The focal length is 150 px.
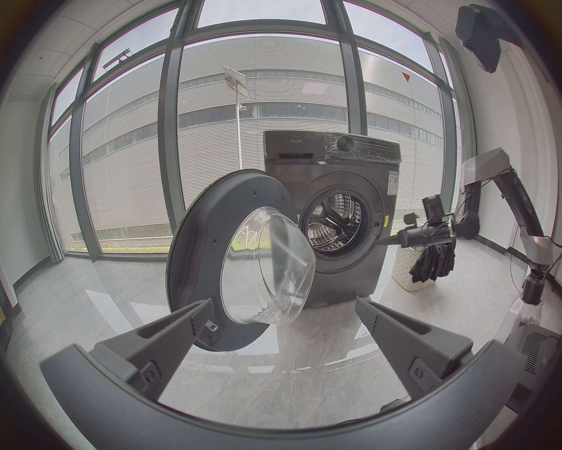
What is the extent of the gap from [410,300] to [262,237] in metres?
1.00

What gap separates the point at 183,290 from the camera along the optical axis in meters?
0.20

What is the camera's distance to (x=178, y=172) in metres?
1.04

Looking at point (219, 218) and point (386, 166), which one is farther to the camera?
point (386, 166)

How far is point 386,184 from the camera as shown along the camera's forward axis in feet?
1.83

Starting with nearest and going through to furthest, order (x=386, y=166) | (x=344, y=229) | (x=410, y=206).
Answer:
(x=386, y=166) → (x=344, y=229) → (x=410, y=206)

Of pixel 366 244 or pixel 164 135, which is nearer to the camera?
pixel 366 244

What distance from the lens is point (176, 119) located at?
2.980 feet

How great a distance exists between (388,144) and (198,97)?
4.382ft

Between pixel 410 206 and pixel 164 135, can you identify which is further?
pixel 410 206

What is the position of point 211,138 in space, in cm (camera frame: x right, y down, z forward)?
(-52.8, -66.1, 101.0)

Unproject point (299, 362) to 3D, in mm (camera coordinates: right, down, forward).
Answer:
(75, 556, 478)

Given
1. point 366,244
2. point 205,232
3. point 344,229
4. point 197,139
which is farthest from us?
point 197,139

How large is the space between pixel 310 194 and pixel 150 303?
44.97 inches

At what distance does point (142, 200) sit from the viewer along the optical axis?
1.08 meters

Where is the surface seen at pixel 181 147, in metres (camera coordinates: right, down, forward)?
(-0.792, -0.617, 0.999)

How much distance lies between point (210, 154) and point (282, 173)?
0.85 meters

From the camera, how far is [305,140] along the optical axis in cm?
47.9

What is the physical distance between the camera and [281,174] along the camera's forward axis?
513mm

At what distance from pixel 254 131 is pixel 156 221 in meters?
1.17

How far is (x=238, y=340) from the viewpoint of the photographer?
11.63 inches

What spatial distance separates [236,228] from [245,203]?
0.05 m

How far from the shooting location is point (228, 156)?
107.0cm
